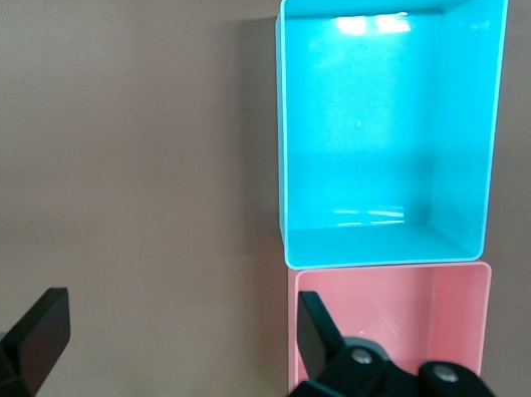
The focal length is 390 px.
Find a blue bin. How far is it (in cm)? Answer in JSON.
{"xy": [388, 70], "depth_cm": 52.2}
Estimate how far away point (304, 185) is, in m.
0.557
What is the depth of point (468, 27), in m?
0.463
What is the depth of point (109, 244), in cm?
57.1
